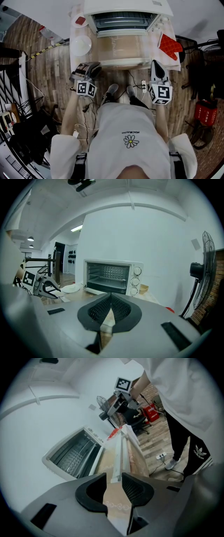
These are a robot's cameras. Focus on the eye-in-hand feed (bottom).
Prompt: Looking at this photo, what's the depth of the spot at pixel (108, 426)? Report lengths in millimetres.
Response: Somewhere near 1779 mm.

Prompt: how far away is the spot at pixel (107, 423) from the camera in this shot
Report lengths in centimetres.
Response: Maybe 173.6 cm.

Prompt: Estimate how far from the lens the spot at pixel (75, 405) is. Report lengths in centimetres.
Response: About 90.3 cm.

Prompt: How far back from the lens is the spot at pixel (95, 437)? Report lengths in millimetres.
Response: It's 441 mm away.

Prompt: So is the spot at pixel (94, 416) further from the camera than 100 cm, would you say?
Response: Yes

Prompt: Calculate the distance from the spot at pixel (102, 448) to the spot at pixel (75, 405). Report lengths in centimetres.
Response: ~138.8 cm

